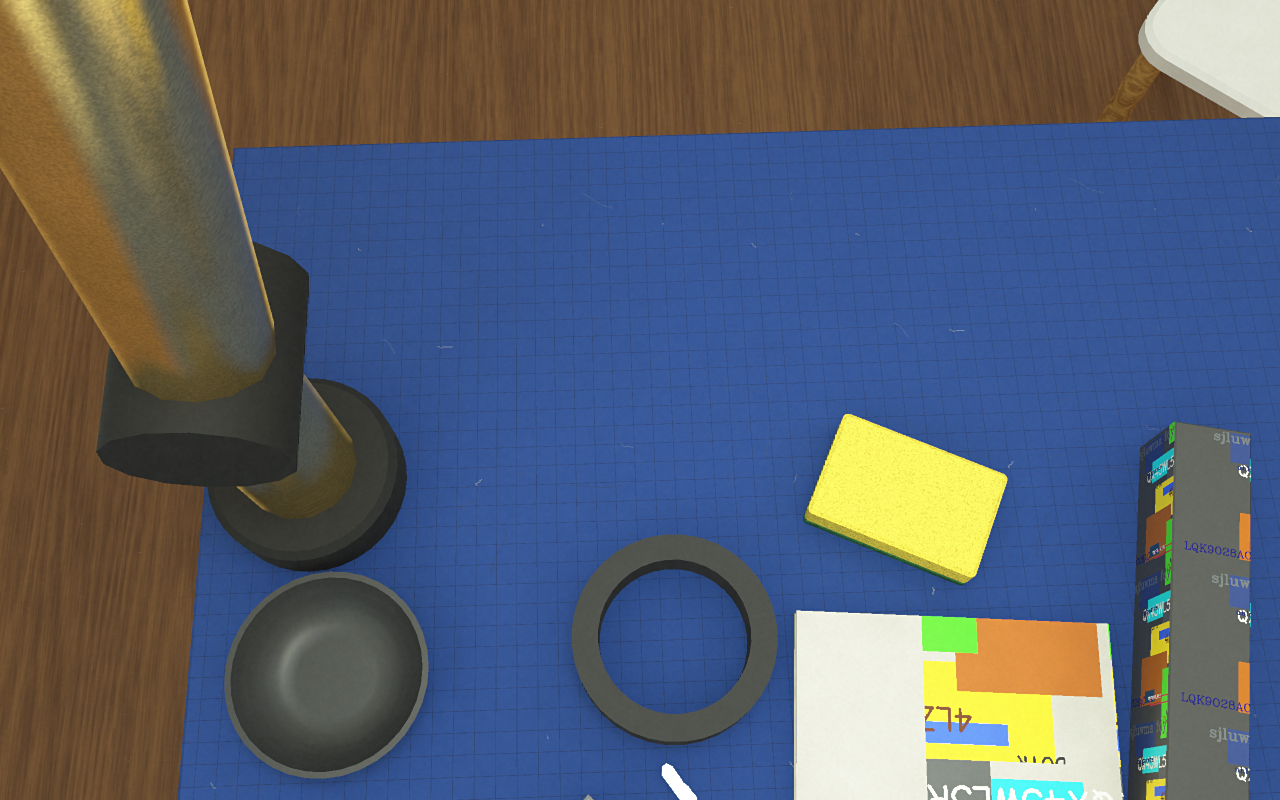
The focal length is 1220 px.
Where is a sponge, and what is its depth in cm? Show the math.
Position in the image: (906, 500)
Edges: (822, 467), (989, 532)
Size in the image = √((989 − 822)² + (532 − 467)²) = 179 px
Physical size ≈ 9.1 cm
Distance from the camera = focal length × physical size / size in the image = 1220 × 9.1 / 179 = 62.0 cm
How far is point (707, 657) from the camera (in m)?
0.625
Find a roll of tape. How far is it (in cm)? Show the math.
Position in the image: (713, 569)
Edges: (675, 534), (675, 744)
Size in the image = 744 − 534 = 210 px
Physical size ≈ 10.3 cm
Distance from the camera = focal length × physical size / size in the image = 1220 × 10.3 / 210 = 59.8 cm
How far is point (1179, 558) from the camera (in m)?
0.594
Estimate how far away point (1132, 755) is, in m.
0.604
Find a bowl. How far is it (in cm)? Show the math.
Position in the image: (326, 675)
Edges: (251, 750), (401, 599)
Size in the image = √((401 − 251)² + (750 − 599)²) = 213 px
Physical size ≈ 9.9 cm
Distance from the camera = focal length × physical size / size in the image = 1220 × 9.9 / 213 = 56.7 cm
